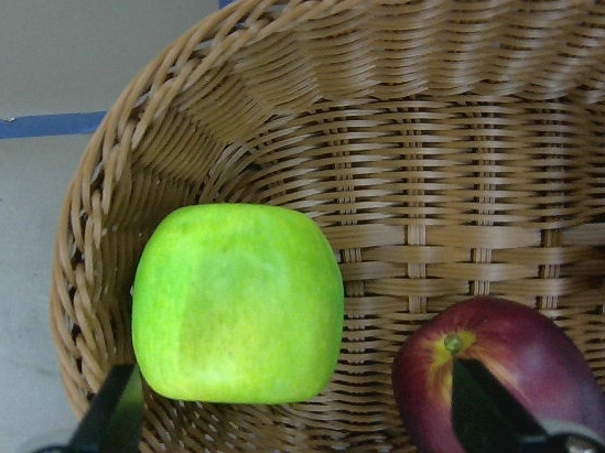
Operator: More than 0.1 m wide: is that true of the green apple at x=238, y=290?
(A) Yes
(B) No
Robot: B
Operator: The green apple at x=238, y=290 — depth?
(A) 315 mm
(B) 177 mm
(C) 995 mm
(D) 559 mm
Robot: B
